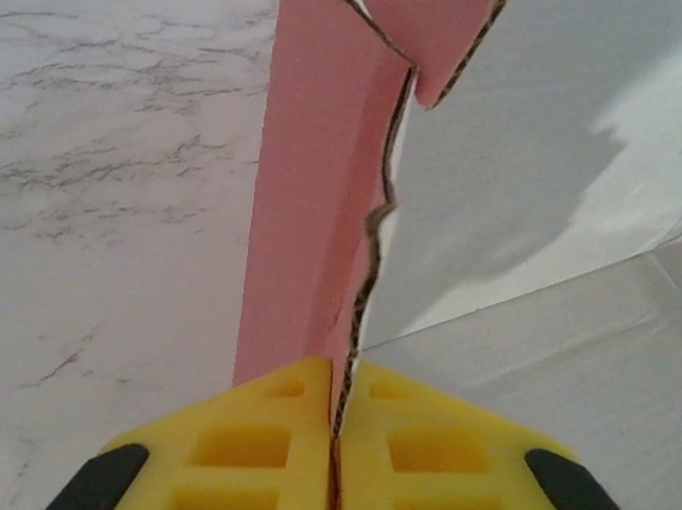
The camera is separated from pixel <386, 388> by 8.2 centimetres.
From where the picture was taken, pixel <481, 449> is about 6.6 centimetres away.
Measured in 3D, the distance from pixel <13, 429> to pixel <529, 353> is 16.4 centimetres.
